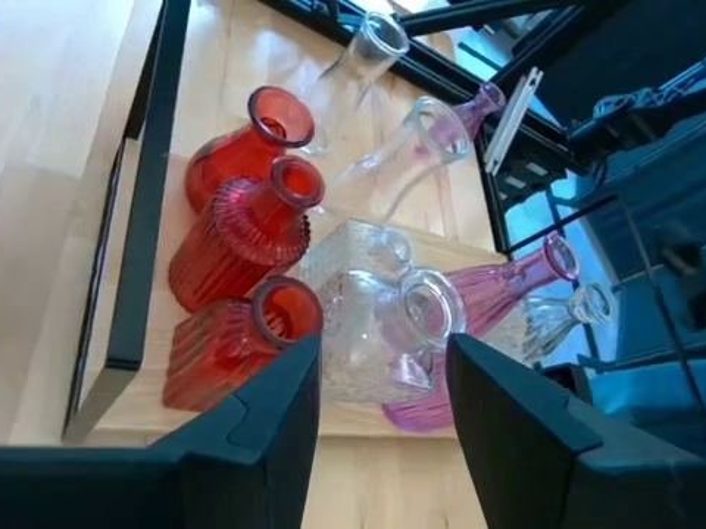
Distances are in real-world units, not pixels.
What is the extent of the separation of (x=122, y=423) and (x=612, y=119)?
838 mm

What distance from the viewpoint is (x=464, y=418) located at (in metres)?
0.094

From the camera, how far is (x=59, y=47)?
0.384 metres

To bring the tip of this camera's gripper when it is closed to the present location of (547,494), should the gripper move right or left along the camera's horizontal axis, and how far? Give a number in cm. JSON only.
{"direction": "right", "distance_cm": 2.0}

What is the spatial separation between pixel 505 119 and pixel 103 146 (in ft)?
1.770

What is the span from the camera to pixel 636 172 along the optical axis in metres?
2.892

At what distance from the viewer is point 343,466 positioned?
372 millimetres

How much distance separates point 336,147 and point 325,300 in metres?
0.296

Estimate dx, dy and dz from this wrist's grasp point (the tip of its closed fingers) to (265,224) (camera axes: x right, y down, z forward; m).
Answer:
(-0.051, -0.040, 0.128)

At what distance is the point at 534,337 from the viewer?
415 millimetres

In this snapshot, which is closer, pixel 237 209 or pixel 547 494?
pixel 547 494

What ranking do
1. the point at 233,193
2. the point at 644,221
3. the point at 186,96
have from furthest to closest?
the point at 644,221
the point at 186,96
the point at 233,193

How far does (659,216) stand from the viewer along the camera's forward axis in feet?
8.929

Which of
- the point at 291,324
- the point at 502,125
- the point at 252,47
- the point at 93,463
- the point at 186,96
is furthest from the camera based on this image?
the point at 502,125

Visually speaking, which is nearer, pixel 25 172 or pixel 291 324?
pixel 291 324

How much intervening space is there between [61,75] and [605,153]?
812 mm

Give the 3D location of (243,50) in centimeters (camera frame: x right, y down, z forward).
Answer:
(-11.9, -23.1, 51.1)

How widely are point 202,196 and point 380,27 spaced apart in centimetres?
22.8

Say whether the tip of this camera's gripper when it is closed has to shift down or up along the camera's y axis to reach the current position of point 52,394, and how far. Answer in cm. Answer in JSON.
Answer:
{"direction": "down", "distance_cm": 5.9}

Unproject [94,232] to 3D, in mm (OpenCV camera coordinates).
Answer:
(-187, -23, 337)

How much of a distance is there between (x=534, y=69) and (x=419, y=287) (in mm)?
544

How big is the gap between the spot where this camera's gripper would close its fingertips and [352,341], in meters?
0.143

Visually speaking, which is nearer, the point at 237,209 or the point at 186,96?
the point at 237,209

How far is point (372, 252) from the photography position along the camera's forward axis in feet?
1.024

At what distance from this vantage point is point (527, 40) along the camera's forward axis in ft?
2.201

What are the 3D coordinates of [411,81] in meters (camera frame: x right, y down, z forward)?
(0.081, -0.259, 0.679)

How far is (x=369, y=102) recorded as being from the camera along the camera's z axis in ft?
1.991
